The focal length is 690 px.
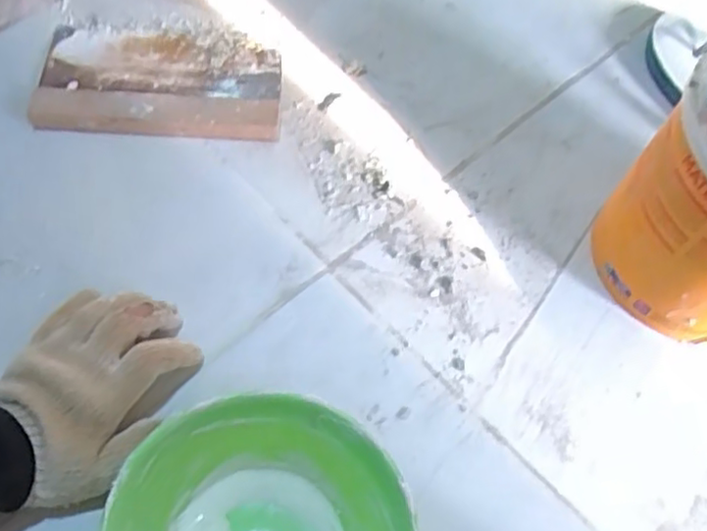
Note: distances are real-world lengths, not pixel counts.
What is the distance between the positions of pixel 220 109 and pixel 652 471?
1.385 ft

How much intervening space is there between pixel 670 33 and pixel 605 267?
25.3cm

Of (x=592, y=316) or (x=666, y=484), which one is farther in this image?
(x=592, y=316)

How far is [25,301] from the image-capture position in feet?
1.584

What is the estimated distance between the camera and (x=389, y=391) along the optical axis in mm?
475

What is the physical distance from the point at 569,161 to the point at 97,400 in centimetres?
41.5

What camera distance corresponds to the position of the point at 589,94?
2.058ft

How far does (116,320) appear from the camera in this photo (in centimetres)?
43.9

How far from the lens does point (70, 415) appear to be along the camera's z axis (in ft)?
1.314

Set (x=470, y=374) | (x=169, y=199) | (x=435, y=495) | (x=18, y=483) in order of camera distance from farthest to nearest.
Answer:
(x=169, y=199), (x=470, y=374), (x=435, y=495), (x=18, y=483)

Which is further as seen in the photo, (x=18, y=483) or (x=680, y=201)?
(x=680, y=201)

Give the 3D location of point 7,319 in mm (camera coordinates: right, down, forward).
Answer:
(-248, 38, 472)

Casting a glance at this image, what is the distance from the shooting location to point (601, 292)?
1.739 feet

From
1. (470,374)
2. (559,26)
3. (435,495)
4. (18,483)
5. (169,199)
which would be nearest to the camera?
(18,483)

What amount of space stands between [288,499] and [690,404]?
28.8 cm

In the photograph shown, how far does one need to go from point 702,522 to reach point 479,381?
16.7cm

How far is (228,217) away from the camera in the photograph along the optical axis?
54.4cm

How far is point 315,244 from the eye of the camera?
531 millimetres

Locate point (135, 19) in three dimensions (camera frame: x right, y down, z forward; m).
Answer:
(-0.203, -0.227, 0.643)

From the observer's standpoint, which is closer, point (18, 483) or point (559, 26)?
point (18, 483)

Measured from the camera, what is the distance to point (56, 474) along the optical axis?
387 millimetres

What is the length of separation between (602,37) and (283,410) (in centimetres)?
47.4

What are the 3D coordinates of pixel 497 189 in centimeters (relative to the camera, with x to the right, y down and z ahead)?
(11.4, -5.9, 56.7)
